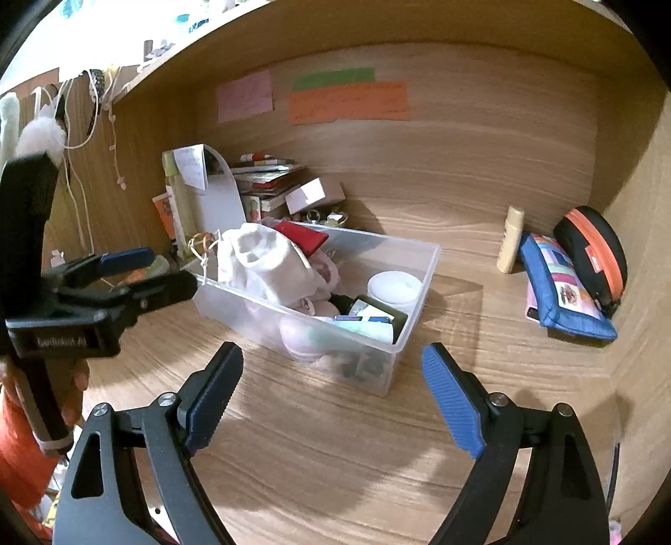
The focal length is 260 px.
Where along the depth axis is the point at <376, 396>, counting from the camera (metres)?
0.208
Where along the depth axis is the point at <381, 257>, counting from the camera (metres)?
0.313
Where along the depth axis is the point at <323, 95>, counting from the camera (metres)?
0.349
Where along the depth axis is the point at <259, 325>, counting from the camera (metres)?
0.243
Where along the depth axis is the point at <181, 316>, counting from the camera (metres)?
0.319
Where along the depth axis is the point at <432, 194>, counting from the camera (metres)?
0.373
